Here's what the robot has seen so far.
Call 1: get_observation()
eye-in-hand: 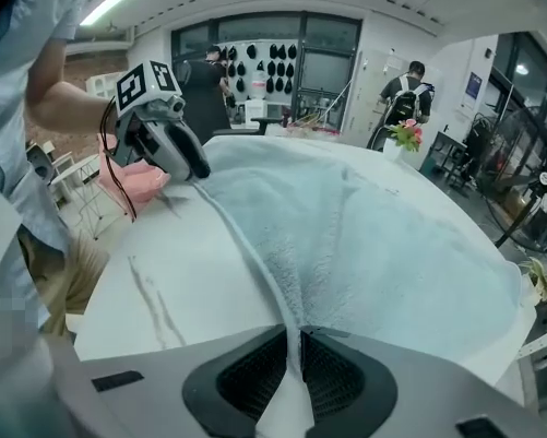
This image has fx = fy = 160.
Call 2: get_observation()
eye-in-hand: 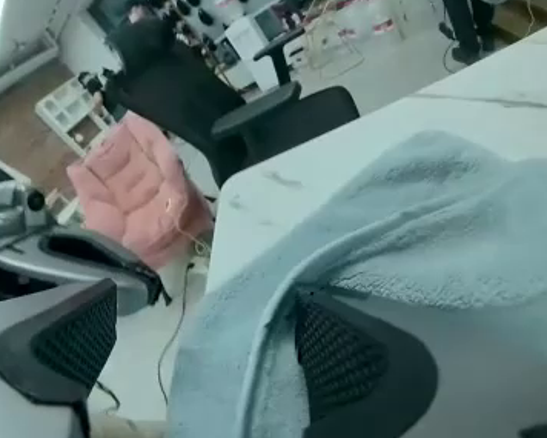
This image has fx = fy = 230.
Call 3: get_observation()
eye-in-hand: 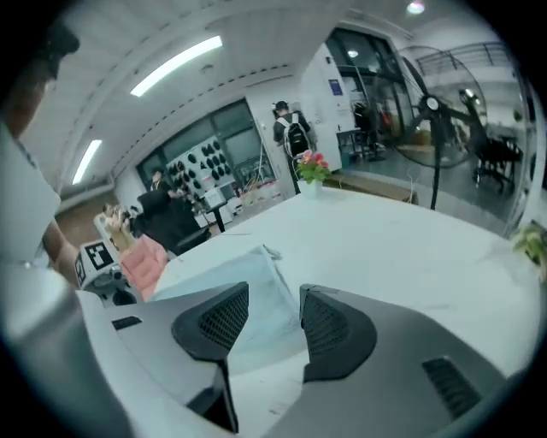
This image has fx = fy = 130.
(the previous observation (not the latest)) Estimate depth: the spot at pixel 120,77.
About 53.8 centimetres.
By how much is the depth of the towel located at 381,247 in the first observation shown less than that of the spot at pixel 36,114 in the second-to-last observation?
199.1 centimetres.
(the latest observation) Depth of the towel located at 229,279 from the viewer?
About 23.4 centimetres.
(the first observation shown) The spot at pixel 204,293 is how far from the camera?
About 13.0 centimetres.
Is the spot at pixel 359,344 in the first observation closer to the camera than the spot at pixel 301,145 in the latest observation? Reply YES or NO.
YES.
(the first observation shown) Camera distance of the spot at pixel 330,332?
About 7.9 centimetres.
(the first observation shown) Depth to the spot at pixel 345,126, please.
About 234.0 centimetres.
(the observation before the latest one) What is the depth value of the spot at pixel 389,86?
About 150.8 centimetres.
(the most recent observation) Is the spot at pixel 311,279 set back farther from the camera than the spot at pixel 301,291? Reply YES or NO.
YES.
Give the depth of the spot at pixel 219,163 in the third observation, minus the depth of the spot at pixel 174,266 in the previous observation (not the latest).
156.6 centimetres.
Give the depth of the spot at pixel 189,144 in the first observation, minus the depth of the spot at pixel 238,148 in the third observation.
-260.0 centimetres.
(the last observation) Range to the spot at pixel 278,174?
About 250.9 centimetres.
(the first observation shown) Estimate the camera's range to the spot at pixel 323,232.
About 17.3 centimetres.
